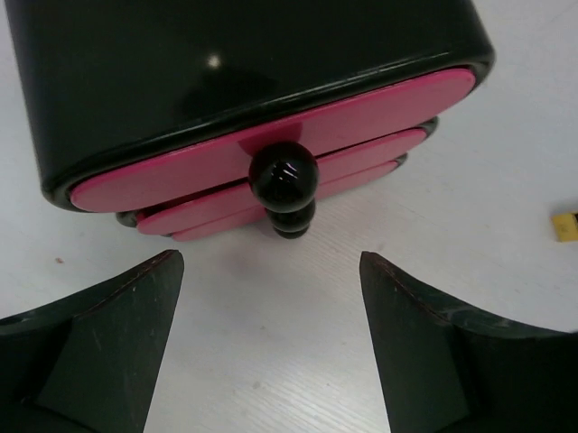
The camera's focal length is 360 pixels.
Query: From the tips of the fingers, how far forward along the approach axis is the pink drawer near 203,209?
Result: 2.1 inches forward.
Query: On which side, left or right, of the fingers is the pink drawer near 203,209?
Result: left
